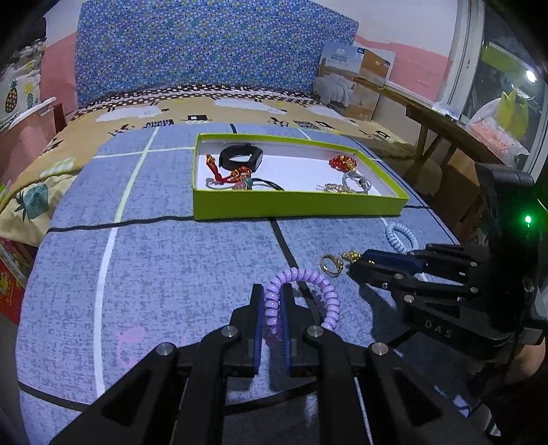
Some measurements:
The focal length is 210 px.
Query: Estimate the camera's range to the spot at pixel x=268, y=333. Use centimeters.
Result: About 13 centimeters.
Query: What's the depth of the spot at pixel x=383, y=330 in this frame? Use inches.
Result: 6 inches.
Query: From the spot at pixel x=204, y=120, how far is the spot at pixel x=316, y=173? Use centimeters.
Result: Roughly 51 centimeters.
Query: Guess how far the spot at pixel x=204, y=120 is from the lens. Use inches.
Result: It's about 24 inches away.
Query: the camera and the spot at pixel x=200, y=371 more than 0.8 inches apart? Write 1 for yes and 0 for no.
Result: 1
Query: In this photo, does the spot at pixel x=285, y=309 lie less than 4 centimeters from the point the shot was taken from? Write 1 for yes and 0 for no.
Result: 0
